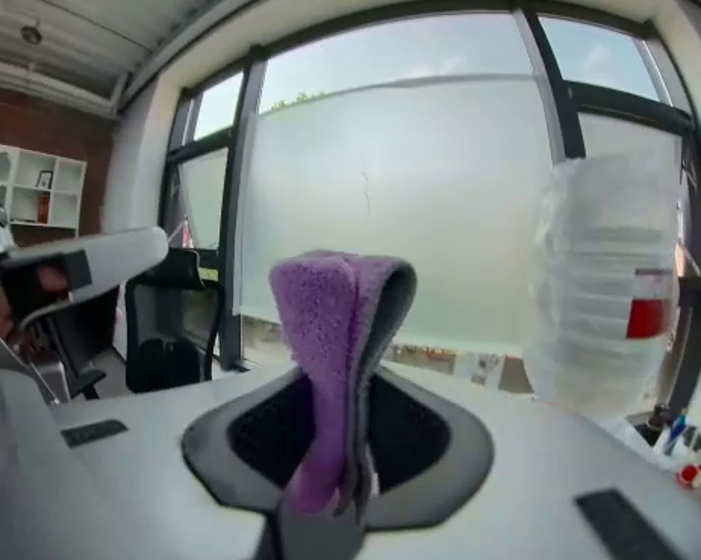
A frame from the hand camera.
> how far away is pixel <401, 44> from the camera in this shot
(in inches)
31.6in
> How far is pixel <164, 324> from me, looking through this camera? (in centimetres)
84.4cm
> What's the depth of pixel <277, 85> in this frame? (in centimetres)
111.0cm
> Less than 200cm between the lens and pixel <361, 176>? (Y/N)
Y
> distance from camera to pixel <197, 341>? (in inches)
34.6in
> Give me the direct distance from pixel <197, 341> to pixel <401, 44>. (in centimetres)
175.5cm
